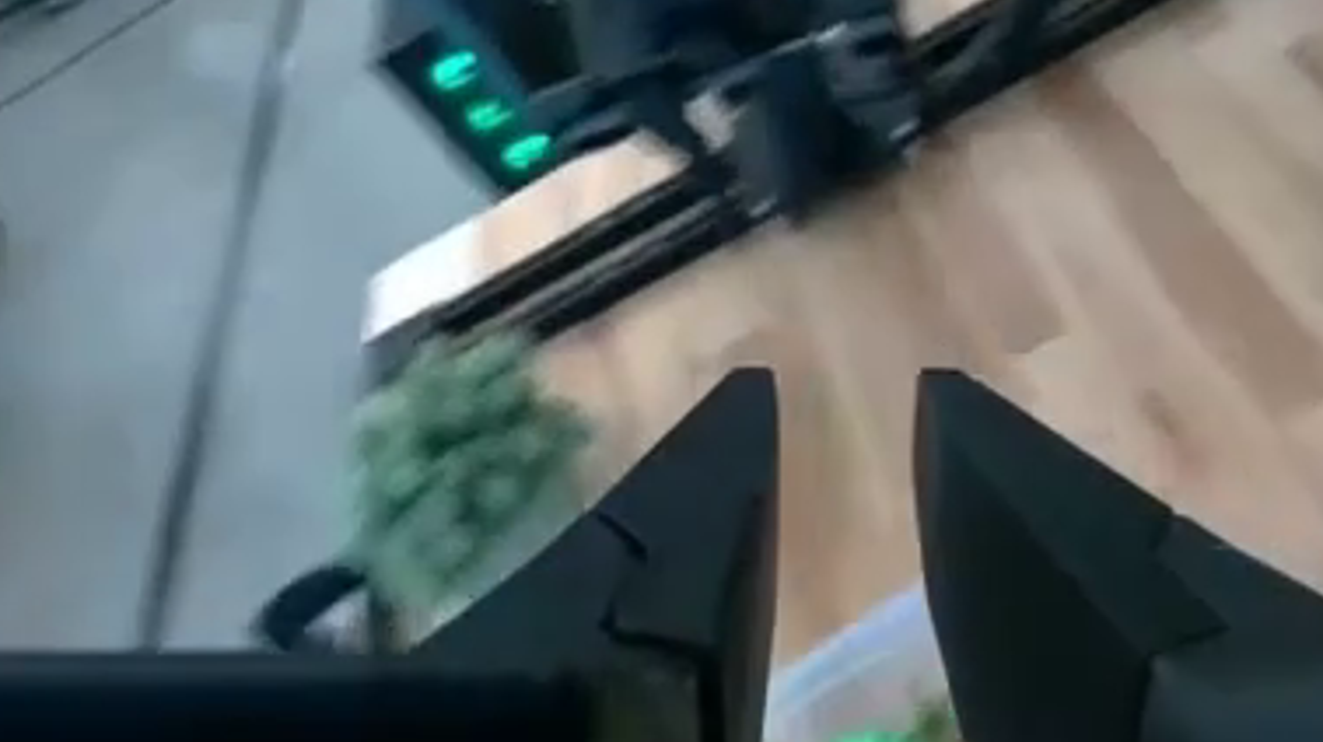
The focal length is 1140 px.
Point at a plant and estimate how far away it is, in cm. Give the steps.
Position in the image: (467, 435)
Edges: (359, 564), (537, 386)
Apparent span = sqrt((537 - 359)^2 + (564 - 386)^2) = 252 px
Physical span ≈ 13.2 cm
Depth = focal length * physical span / apparent span = 1140 * 13.2 / 252 = 59.7 cm
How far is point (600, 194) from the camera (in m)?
0.91
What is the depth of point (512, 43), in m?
2.09
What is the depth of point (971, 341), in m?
0.66
